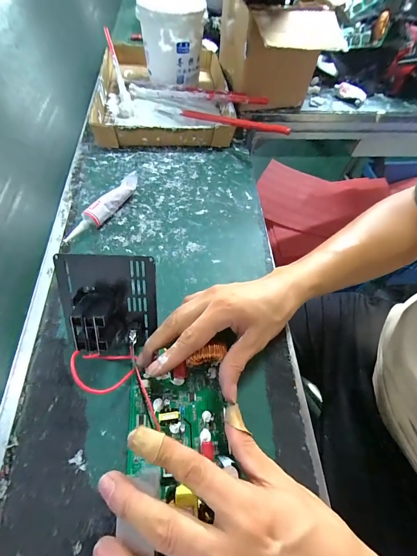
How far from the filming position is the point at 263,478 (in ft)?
0.607

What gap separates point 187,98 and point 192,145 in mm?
135

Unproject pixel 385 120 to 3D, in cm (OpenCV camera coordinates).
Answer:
(36.3, -32.4, 53.4)

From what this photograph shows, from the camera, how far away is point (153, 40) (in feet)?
1.554

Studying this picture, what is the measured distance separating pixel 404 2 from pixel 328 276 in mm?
636

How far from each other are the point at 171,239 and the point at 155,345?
153 mm

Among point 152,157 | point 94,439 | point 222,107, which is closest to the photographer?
point 94,439

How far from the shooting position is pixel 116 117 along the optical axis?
47.1 centimetres

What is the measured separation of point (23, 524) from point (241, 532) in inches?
6.88

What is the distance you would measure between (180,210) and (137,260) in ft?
0.524

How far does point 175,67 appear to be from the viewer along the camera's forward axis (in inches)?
20.07

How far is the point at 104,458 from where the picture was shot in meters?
0.224

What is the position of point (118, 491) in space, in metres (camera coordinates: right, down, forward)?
(-0.056, 0.133, 0.162)

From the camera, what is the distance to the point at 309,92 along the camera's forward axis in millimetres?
547

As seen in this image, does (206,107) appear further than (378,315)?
Yes

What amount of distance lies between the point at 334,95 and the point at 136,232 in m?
0.521

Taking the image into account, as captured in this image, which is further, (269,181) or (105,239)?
(269,181)

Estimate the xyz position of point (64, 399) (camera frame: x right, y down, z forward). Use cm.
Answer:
(-13.4, 11.3, 24.3)

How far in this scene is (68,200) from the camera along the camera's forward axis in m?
0.371

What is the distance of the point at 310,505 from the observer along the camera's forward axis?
0.170 m

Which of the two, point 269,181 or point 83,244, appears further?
point 269,181

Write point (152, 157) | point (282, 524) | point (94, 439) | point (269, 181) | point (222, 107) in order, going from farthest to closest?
point (269, 181) → point (222, 107) → point (152, 157) → point (94, 439) → point (282, 524)

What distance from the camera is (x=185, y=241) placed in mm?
342
